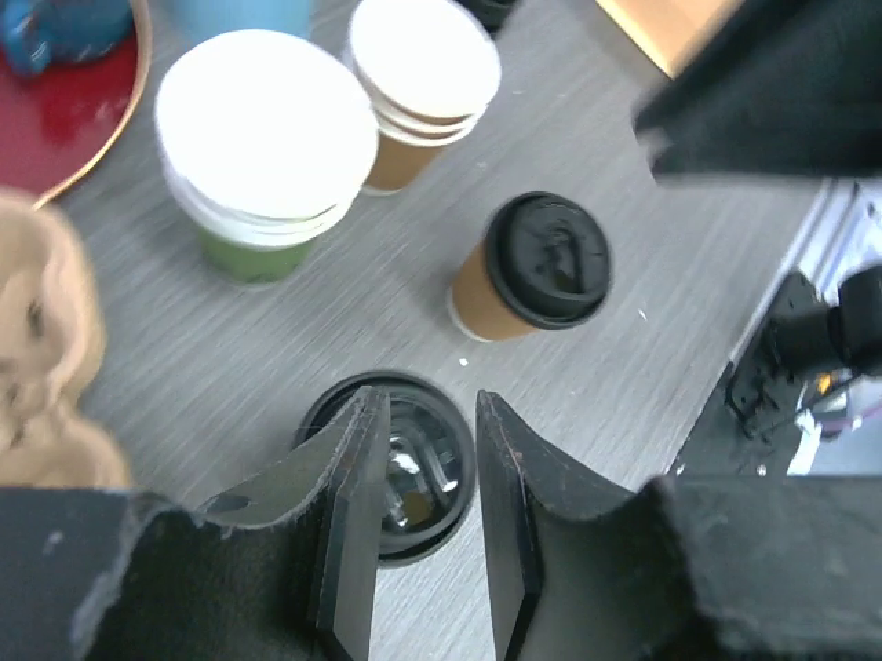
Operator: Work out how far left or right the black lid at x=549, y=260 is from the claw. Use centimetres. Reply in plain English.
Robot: I'd say 7 cm right.
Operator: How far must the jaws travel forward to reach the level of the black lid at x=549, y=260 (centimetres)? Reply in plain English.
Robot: 16 cm from the fingertips.
